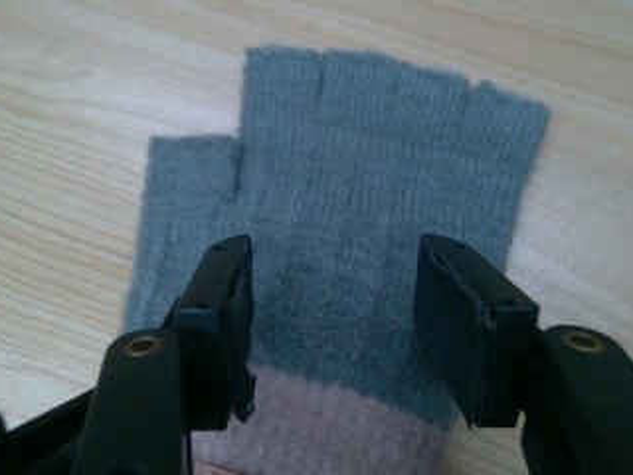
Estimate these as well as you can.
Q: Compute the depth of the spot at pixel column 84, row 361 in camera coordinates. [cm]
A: 12.2 cm
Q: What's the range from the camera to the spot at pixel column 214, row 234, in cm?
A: 12.1 cm
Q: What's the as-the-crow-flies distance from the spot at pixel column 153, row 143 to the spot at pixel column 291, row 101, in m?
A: 0.049 m
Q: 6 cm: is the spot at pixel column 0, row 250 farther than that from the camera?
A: Yes
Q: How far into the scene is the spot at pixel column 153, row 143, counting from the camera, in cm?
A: 14.2 cm
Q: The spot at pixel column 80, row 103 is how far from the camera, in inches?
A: 5.8 in
